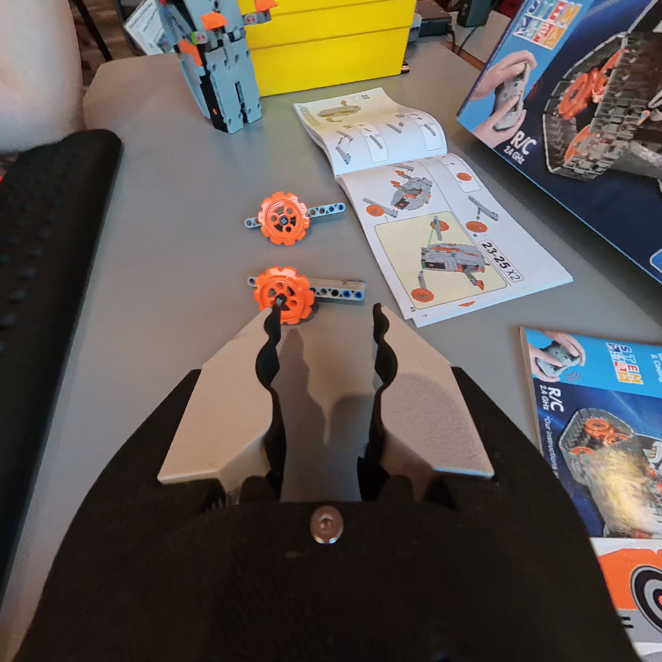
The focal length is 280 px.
distance camera the blue kit box at (587, 107)
Reply in plain English. Answer: About 19.4 centimetres from the camera.
I'd like to know which is nearer the camera: pixel (517, 167) or pixel (14, 306). Reply in plain English. Answer: Pixel (14, 306), it seems.
the depth at the open instruction booklet at (430, 214)? Reply in plain English. Answer: Roughly 24.0 centimetres from the viewpoint.
is the camera less than 44 centimetres away from the grey table at (172, 214) Answer: Yes.
